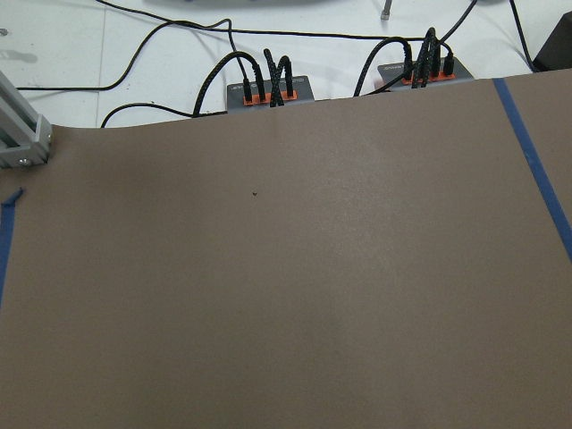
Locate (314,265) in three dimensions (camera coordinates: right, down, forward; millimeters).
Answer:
(19, 37, 287)

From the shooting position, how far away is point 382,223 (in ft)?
0.983

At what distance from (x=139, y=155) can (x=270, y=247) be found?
133 mm

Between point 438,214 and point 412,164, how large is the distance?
0.150 ft

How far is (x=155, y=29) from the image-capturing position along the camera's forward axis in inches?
21.27

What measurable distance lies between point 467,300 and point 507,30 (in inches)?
16.07

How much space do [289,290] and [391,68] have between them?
1.043ft

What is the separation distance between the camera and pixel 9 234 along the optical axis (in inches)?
11.97

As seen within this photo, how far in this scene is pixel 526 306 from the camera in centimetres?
27.1

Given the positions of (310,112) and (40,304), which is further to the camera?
(310,112)

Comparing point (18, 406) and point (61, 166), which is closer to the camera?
point (18, 406)

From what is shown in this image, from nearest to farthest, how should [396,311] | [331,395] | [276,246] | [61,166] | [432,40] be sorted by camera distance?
[331,395], [396,311], [276,246], [61,166], [432,40]

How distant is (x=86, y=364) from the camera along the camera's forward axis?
0.263 metres

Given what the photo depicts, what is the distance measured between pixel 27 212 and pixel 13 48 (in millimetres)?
353

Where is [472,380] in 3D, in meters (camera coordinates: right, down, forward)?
(0.113, 0.102, 0.253)

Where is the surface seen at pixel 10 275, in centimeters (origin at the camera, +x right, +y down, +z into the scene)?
(-19.5, 4.4, 29.0)

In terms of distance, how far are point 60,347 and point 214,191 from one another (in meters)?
0.146

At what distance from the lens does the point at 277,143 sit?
0.332m

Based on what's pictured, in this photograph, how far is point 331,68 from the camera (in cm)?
49.9

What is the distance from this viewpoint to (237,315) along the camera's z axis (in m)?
0.274

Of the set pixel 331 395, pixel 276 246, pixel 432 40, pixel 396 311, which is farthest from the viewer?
pixel 432 40

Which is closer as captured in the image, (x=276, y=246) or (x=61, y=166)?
(x=276, y=246)

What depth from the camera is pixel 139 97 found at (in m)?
0.495
